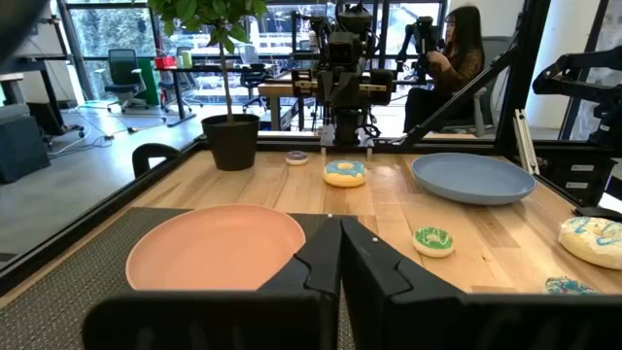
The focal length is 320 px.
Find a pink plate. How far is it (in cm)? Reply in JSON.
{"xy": [219, 248], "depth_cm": 38.8}
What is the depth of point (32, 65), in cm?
325.7
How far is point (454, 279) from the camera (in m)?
0.344
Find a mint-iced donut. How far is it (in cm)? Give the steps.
Location: (344, 171)
Edge pixels: (324, 174), (364, 174)
Size in pixels = 364 - 324 = 40 px
Real size ~ 7.3 cm
Depth = focal length * real size / size in pixels = 320 * 7.3 / 40 = 58.4 cm
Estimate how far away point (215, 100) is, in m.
4.590
